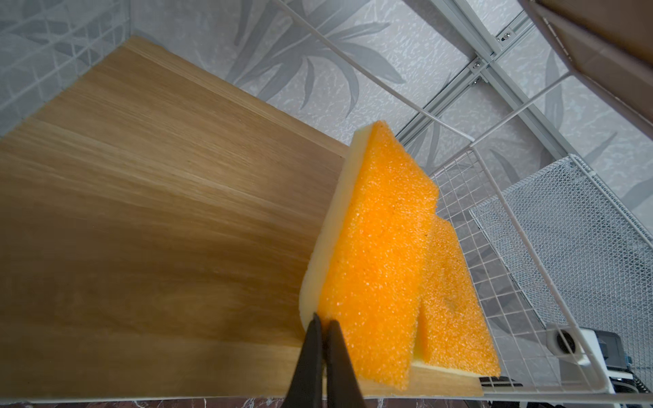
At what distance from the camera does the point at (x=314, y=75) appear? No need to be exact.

16 in

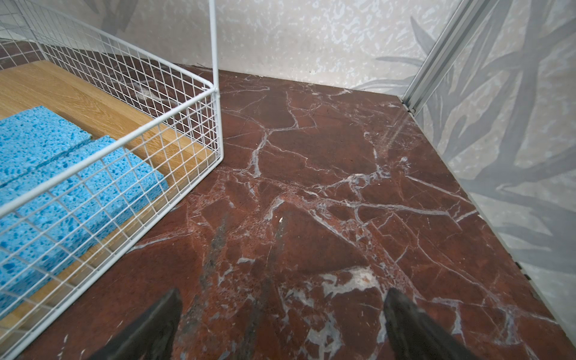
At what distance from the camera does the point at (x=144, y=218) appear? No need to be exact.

7 in

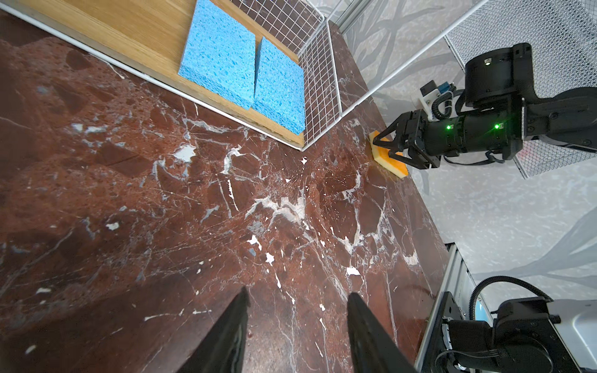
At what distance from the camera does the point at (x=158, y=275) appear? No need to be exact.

6 in

